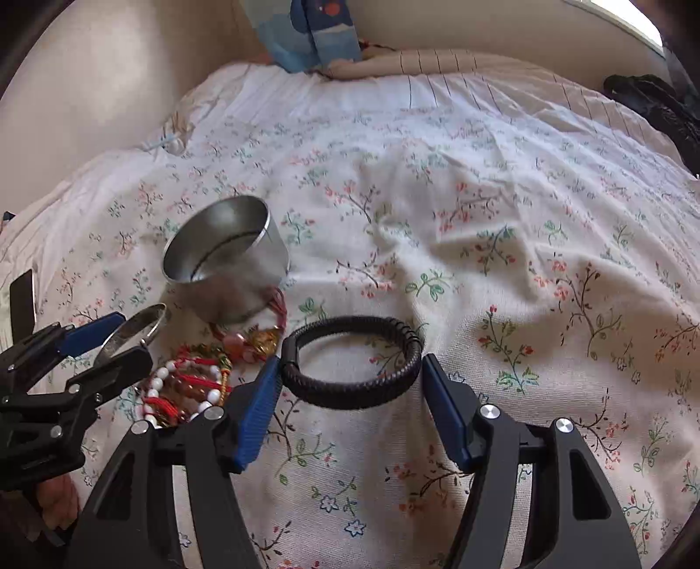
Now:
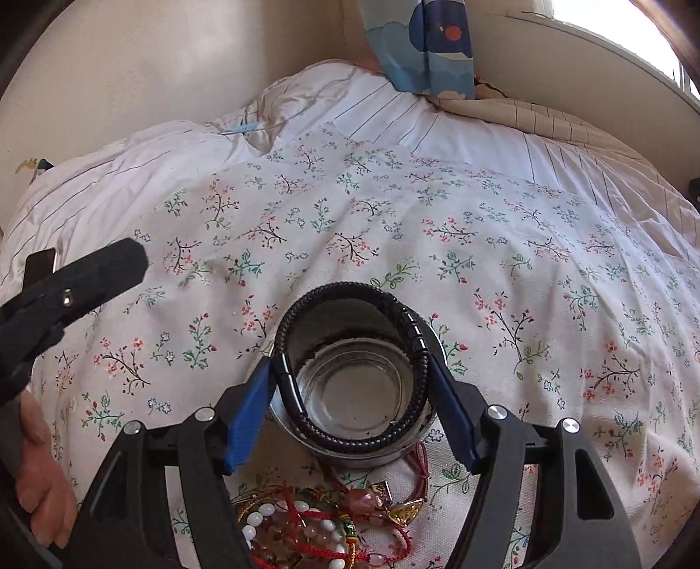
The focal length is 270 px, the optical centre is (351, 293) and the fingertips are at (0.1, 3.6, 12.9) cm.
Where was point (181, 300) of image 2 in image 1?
[126, 266]
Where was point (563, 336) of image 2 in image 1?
[408, 193]
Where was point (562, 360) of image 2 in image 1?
[409, 211]
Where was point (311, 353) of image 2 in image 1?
[205, 258]
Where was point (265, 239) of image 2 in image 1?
[179, 208]
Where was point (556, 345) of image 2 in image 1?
[400, 201]
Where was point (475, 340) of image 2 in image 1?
[323, 215]
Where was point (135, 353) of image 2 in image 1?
[97, 309]
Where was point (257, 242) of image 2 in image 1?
[173, 211]
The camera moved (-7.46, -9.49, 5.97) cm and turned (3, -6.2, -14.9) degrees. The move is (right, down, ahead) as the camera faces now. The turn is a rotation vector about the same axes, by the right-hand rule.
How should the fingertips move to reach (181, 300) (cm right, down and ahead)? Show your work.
Match in image 1: (126, 266)
Lens distortion: too large to triangulate
Depth by eye ≈ 21.5 cm
Right of the camera ≈ -15.8 cm
Down from the camera ≈ 0.7 cm
Offset = (right, down, depth) - fingertips = (-15.8, 0.7, 21.5) - (0.1, 3.6, 12.9) = (-15.9, -2.9, 8.6) cm
Would the fingertips close on that exact spot? no
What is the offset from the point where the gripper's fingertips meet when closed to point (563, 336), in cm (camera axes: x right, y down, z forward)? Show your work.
Match in image 1: (408, 193)
Lens distortion: too large to triangulate
Depth by eye ≈ 16.5 cm
Right of the camera ≈ 17.0 cm
Down from the camera ≈ 3.4 cm
Offset = (right, down, depth) - fingertips = (17.0, 3.4, 16.5) - (0.1, 3.6, 12.9) = (16.9, -0.2, 3.6) cm
Would the fingertips close on that exact spot? no
